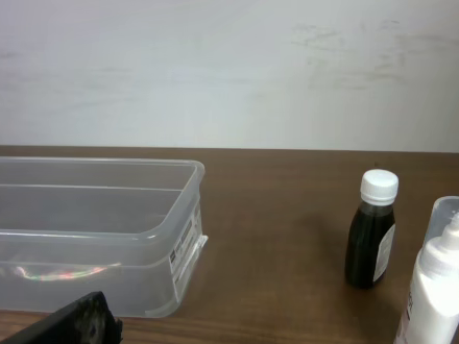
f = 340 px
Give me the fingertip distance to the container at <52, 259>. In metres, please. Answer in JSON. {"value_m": 0.252}
